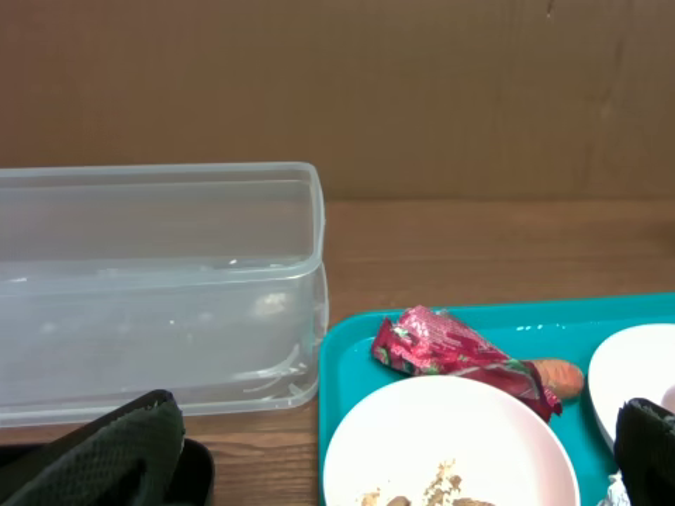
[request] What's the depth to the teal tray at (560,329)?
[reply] 38.7 centimeters.
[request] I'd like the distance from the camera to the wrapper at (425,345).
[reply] 32.6 centimeters.
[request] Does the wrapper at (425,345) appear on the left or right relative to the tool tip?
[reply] Right.
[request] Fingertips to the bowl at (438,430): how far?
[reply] 18.7 centimeters.
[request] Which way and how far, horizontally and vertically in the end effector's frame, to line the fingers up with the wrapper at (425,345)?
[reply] 1.8 centimeters to the right / 12.9 centimeters down.
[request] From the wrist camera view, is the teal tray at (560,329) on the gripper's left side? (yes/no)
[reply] No.
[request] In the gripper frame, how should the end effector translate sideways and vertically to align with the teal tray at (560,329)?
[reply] 13.5 centimeters to the right / 15.5 centimeters down.
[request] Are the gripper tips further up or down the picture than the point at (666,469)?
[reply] Up.
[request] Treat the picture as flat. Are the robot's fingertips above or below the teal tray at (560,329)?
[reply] Below.
